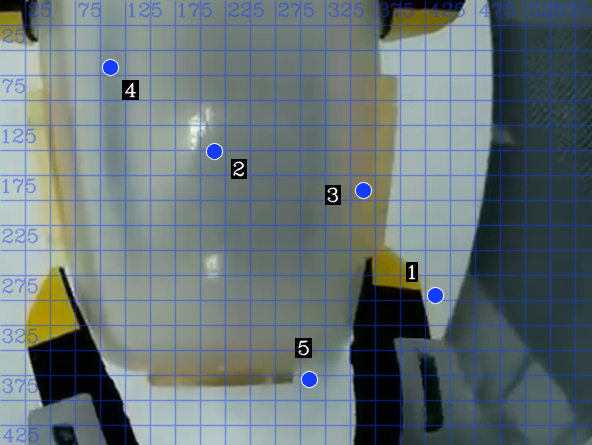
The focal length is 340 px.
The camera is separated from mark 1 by 0.240 meters.
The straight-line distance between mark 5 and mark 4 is 0.241 meters.
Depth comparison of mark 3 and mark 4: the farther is mark 3.
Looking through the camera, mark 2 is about 0.134 meters away.
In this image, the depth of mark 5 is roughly 0.244 meters.
